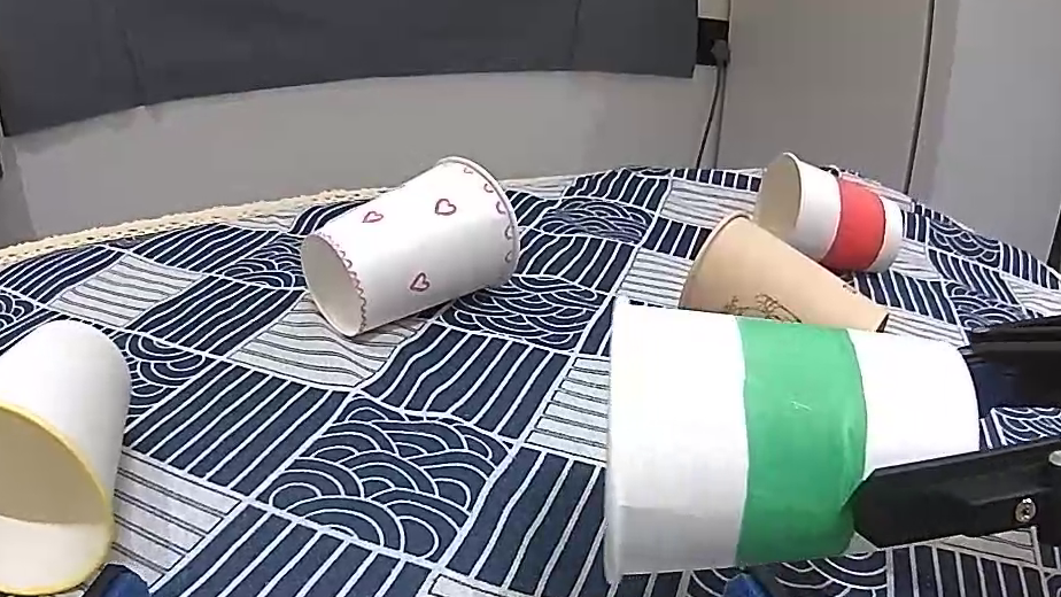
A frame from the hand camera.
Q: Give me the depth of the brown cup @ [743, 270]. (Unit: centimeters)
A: Around 28.5 centimeters.
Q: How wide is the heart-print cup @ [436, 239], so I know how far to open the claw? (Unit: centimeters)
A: I'd put it at 5.9 centimeters.
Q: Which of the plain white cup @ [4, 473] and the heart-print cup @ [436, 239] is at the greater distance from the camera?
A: The heart-print cup is more distant.
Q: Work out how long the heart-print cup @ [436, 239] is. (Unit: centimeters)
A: Roughly 10.6 centimeters.
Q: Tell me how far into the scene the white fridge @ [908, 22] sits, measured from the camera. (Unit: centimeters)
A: That's 70.1 centimeters.
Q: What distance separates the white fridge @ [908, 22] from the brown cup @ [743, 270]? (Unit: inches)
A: Close to 30.7 inches.
